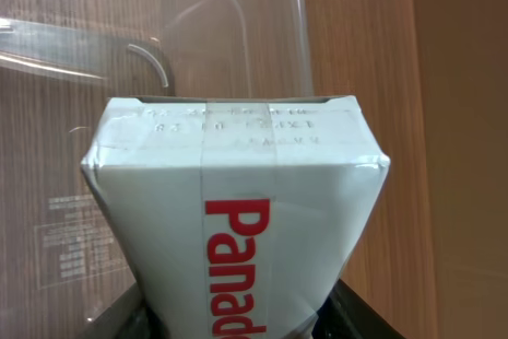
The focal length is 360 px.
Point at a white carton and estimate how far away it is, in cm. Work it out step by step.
Position in the image: (235, 185)
Opposite edges: (111, 224), (365, 223)
Size in the image = √((365 - 111)² + (224 - 223)²) = 254 px
Physical size ≈ 4.6 cm
Depth = focal length · physical size / size in the image = 360 · 4.6 / 254 = 6.5 cm
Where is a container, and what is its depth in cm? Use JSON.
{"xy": [40, 35], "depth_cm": 17.5}
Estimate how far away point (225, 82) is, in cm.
24.8
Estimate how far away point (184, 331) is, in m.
0.074
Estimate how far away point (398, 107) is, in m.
0.401
